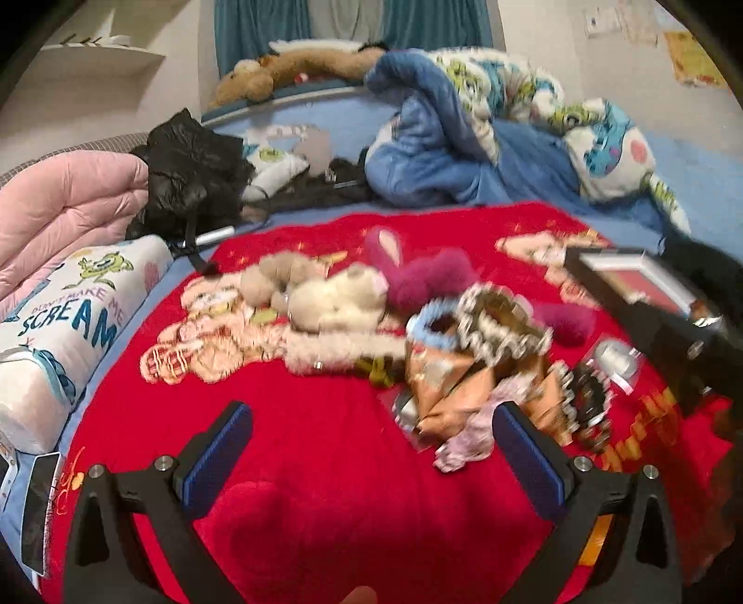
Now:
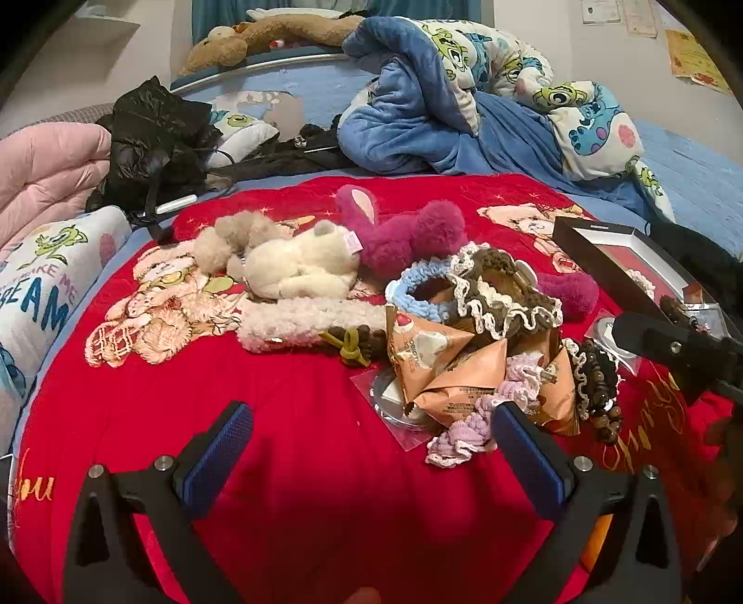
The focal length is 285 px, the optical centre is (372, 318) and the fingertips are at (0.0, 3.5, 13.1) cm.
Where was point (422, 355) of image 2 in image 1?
[432, 378]
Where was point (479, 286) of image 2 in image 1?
[480, 321]
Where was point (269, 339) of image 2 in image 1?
[311, 365]
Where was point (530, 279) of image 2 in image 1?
[526, 312]
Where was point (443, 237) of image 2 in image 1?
[452, 282]
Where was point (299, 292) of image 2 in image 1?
[336, 326]
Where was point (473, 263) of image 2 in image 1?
[475, 303]
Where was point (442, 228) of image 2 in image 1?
[452, 275]
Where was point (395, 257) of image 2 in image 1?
[415, 296]
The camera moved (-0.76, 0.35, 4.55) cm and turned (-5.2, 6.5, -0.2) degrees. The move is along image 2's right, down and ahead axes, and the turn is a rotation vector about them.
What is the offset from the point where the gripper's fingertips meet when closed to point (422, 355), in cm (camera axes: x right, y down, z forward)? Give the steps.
Same point in image 1: (432, 378)
Lens distortion: too large to triangulate
Depth by eye: about 15.4 cm
Right of the camera = (x - centre x) * depth / focal length = (422 - 372) * 15.4 / 285 = 2.7 cm
Down from the camera = (y - centre y) * depth / focal length = (355 - 318) * 15.4 / 285 = 2.0 cm
Offset = (right, down, depth) - fingertips = (2.7, 2.0, 15.4) - (0.0, 3.5, 13.1) = (2.7, -1.5, 2.3) cm
Would the fingertips close on that exact spot? no
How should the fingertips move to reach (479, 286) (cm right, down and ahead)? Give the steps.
Same point in image 1: (480, 321)
Lens distortion: small
With the camera's turn undone = (480, 321) rotated by (5.2, -6.5, 0.2) degrees = (445, 296)
Parallax in x = 445 - 479 = -34 px
Pixels from centre = 445 - 372 = 73 px
Depth = (focal length * move right - pixels from centre * move ahead) / parallax = (285 * (-0.76) - 73 * 4.55) / (-34) = (-216.6 - 332.15) / (-34) = -548.75 / (-34) = 16.1 cm
Right of the camera: about 6.4 cm
Down from the camera: about -1.9 cm
Offset = (right, down, depth) - fingertips = (6.4, -1.9, 16.1) - (0.0, 3.5, 13.1) = (6.4, -5.4, 3.0) cm
Would the fingertips close on that exact spot? no
